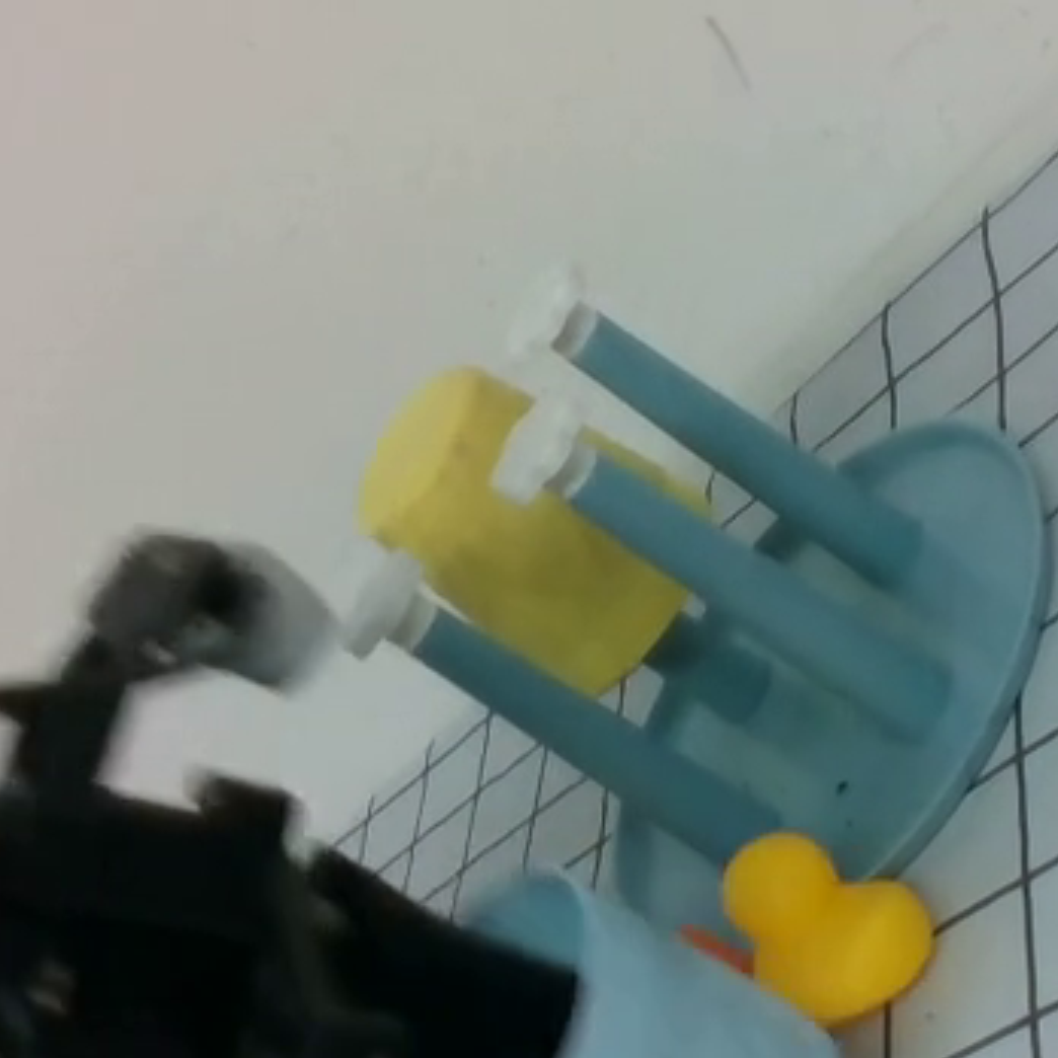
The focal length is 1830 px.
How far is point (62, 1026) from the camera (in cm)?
32.2
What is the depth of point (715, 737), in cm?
52.5
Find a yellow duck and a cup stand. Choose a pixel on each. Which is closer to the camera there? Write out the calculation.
Yellow duck: at (831, 928), depth ≈ 41.2 cm
Cup stand: at (965, 594), depth ≈ 46.9 cm
Comparison: 41.2 < 46.9
Closer: yellow duck
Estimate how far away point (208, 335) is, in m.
0.59
